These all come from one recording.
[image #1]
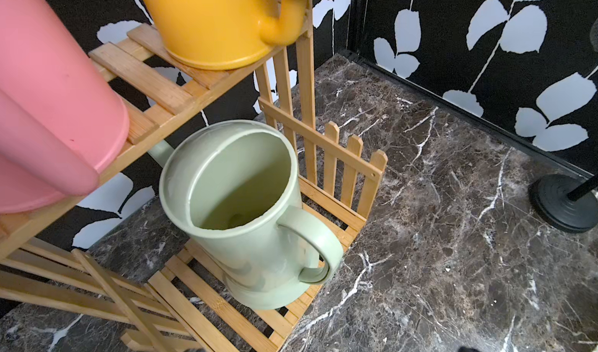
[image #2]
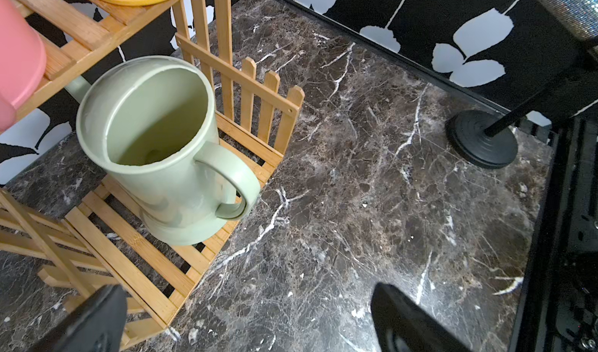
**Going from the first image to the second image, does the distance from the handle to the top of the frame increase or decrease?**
Decrease.

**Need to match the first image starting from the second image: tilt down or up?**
Up.

